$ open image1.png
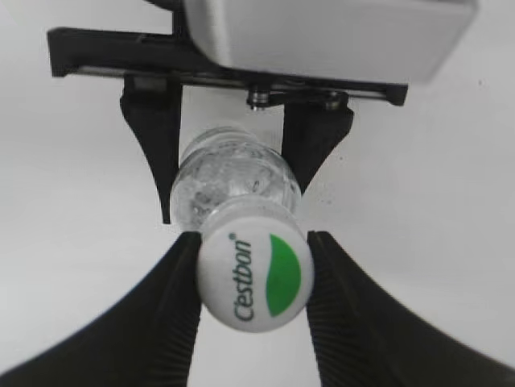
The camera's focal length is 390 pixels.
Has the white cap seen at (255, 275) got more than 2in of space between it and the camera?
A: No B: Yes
B
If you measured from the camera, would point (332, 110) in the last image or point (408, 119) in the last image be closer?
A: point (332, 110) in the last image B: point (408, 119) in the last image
A
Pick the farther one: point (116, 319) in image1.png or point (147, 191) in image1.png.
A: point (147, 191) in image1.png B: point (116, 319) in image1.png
A
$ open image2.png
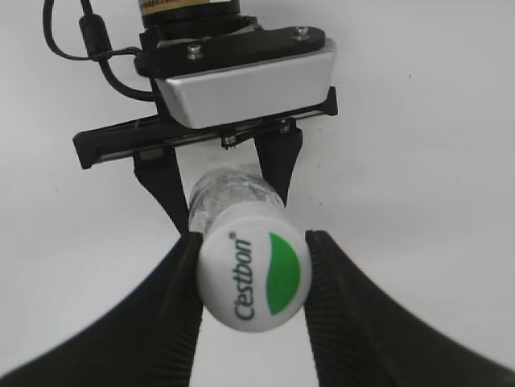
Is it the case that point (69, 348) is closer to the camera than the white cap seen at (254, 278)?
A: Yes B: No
A
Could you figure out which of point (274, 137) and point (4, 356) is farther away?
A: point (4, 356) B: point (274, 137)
A
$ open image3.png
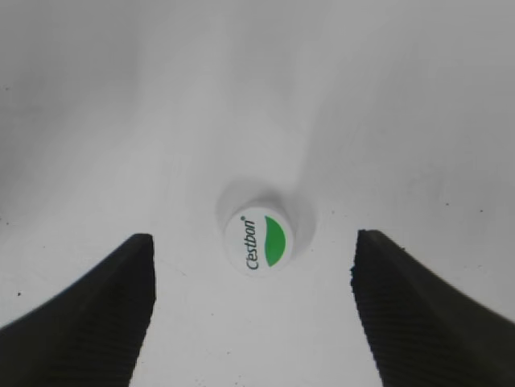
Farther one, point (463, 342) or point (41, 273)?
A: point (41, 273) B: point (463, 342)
A
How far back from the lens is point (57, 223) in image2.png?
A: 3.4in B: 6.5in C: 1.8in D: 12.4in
D
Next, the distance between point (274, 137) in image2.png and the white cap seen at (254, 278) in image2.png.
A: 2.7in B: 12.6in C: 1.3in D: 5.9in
D
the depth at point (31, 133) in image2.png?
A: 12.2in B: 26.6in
A
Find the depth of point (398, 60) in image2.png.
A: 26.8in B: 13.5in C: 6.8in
B
